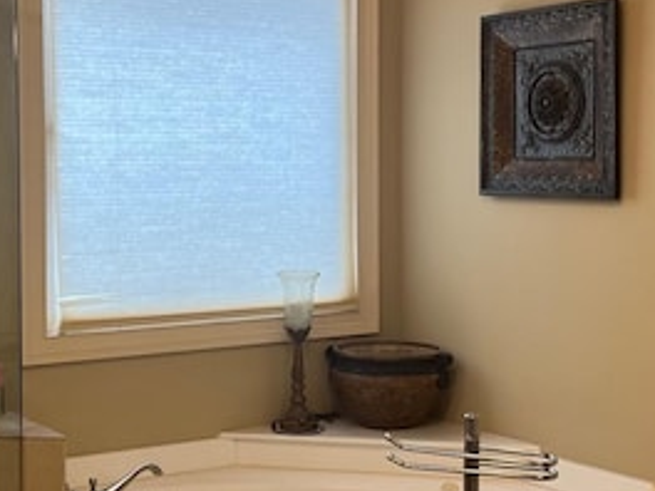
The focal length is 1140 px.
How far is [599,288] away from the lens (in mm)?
3355

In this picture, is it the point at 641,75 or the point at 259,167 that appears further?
the point at 259,167

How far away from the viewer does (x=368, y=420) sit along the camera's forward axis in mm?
3753

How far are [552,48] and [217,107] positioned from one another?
3.50ft

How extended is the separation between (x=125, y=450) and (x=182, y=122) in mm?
1042

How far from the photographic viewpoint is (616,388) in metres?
3.31

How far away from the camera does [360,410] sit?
3755mm

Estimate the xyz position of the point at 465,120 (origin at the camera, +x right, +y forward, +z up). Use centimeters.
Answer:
(45, 379, 42)

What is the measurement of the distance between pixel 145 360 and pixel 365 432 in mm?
758

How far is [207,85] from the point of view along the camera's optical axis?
12.0 feet

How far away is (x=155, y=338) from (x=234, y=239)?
1.39ft

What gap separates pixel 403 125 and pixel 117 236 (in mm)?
1129

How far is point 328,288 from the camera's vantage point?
3.97 metres

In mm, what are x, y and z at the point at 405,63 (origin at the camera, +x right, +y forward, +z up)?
(274, 4029, 643)

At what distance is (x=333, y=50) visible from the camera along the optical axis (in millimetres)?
3928

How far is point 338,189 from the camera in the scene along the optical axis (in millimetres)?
3972

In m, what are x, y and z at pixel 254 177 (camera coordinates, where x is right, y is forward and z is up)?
(-0.24, 3.78, 0.23)

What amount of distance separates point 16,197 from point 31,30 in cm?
54

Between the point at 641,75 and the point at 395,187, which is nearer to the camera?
the point at 641,75

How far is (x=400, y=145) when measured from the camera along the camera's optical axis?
4068 mm

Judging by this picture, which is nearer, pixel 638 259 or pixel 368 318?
pixel 638 259
